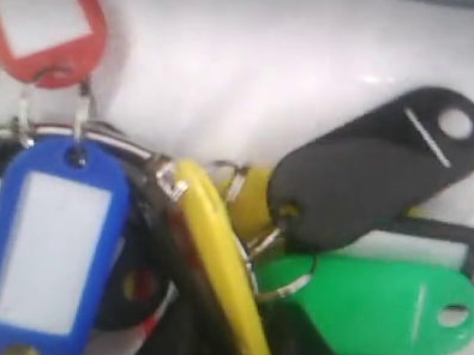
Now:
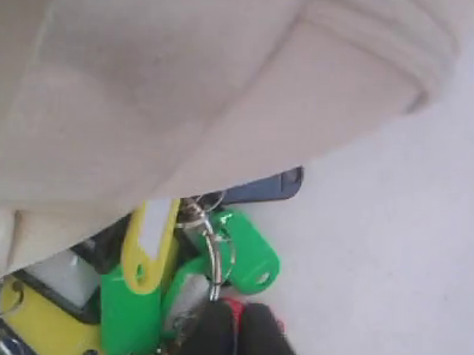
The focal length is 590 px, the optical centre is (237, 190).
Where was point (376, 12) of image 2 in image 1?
out of view
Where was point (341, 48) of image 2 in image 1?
out of view
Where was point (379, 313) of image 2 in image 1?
out of view
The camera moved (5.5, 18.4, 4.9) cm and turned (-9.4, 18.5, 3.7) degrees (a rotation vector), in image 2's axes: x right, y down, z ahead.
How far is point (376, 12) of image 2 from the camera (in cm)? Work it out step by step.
Same point in image 1: out of view, so can't triangulate
Depth ~ 10.3 cm
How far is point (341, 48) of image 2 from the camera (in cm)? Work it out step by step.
Same point in image 1: out of view, so can't triangulate
Depth ~ 10.8 cm
